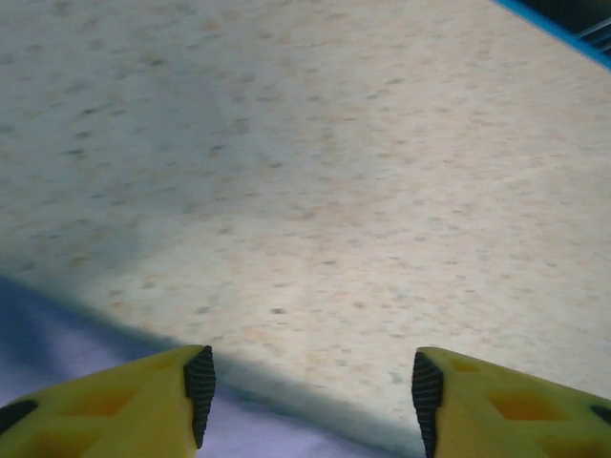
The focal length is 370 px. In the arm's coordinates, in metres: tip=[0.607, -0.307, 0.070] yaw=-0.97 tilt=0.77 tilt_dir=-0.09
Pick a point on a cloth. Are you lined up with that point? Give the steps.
Cloth: at (52, 345)
Spot straight below the gripper: (240, 332)
Error right in the image ≈ -0.058 m
Error up in the image ≈ 0.001 m
Image right, in the arm's axes = (cos(yaw), sin(yaw)) = (cos(-0.97), sin(-0.97)) = (0.565, -0.825)
Image up, in the arm's axes = (-sin(yaw), cos(yaw)) = (0.825, 0.565)
Move = error right × image right + error up × image up = -0.058 × (0.565, -0.825) + 0.001 × (0.825, 0.565) = (-0.032, 0.048) m
Target = tip + move = (0.607, -0.307) + (-0.032, 0.048) = (0.575, -0.259) m
Distance to move = √((-0.032)² + 0.048²) = 0.058 m
Lined up (within 0.02 m)? 0.058 ≥ 0.02, so no
